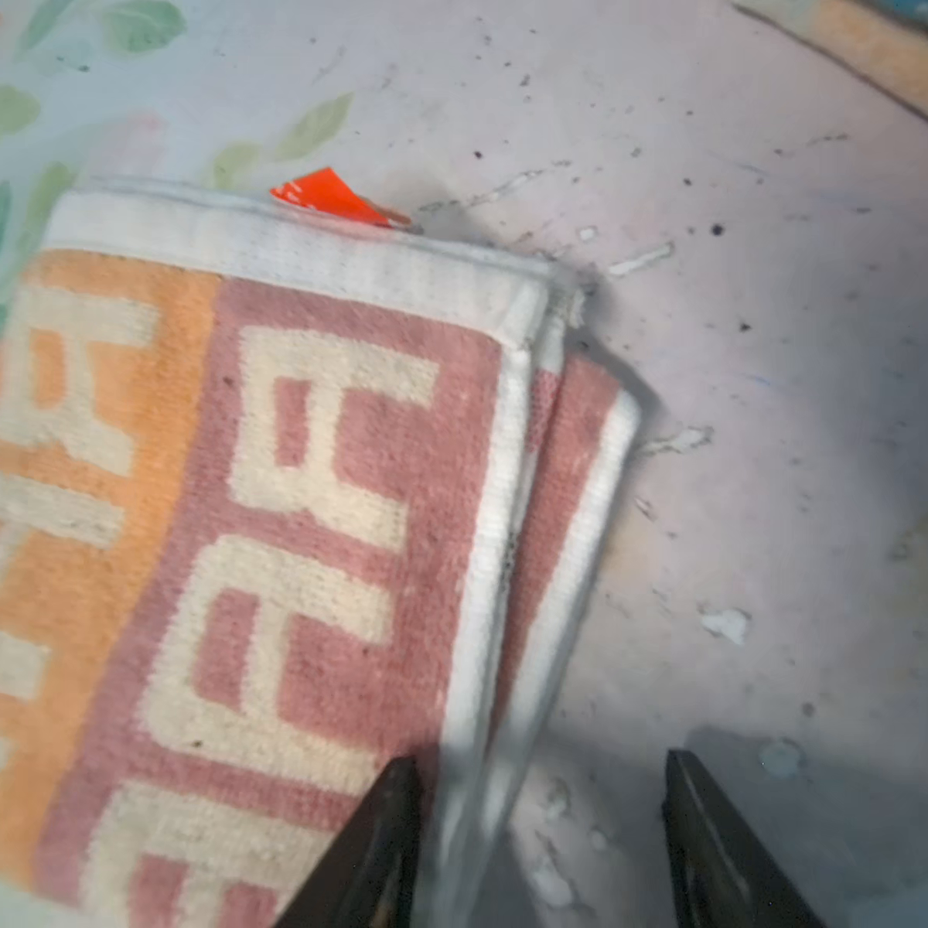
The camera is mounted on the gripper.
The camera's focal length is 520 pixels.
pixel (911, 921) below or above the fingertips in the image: below
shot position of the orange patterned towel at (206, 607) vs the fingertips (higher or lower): higher
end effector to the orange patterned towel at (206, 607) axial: 0.014 meters
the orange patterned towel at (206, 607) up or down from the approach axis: up
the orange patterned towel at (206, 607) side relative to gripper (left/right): left
